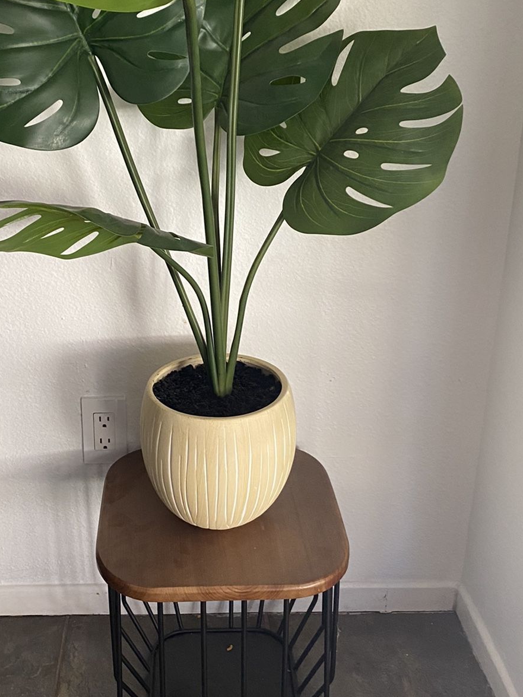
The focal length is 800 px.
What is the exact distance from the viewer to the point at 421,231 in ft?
4.41

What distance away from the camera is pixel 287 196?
3.83 feet

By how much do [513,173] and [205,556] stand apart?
78 centimetres

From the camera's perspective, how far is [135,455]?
1.39m

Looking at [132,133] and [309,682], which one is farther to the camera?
[309,682]

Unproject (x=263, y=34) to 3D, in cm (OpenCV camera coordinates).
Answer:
(0, -45, 113)

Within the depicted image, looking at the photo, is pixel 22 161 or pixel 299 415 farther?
pixel 299 415

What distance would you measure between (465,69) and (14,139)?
0.70 metres

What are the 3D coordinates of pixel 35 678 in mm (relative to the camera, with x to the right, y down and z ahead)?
(-402, 585, 1431)

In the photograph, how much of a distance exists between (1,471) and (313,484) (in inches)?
22.7

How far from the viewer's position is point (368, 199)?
1255 millimetres

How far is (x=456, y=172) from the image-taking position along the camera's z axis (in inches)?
51.6

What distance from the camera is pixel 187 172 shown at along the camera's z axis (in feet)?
4.13

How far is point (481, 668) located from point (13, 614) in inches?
34.8

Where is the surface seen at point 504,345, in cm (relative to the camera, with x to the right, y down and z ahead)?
(41, -1, 139)

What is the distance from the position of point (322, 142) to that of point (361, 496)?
71cm

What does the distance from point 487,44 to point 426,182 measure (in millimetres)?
311

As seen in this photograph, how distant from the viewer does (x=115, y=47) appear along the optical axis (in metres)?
1.08

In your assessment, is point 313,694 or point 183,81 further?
point 313,694

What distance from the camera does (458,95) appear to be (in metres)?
1.08

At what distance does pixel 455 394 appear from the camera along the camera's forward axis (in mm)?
1474
